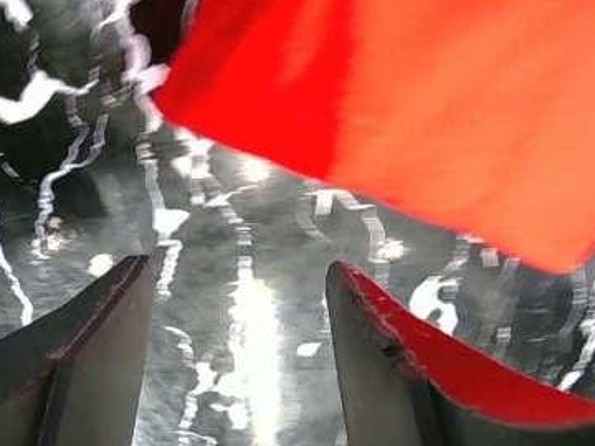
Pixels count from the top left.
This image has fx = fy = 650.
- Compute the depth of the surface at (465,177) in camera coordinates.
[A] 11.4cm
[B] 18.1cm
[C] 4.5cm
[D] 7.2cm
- [B]
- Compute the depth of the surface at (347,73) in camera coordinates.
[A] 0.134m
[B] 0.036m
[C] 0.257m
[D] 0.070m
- [A]
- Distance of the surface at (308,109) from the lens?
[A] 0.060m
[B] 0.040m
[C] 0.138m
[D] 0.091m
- [C]
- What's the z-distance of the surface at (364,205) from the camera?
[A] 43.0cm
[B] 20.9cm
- [B]
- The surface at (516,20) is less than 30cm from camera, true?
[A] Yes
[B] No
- [A]
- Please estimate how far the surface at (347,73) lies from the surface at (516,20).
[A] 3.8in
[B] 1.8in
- [B]
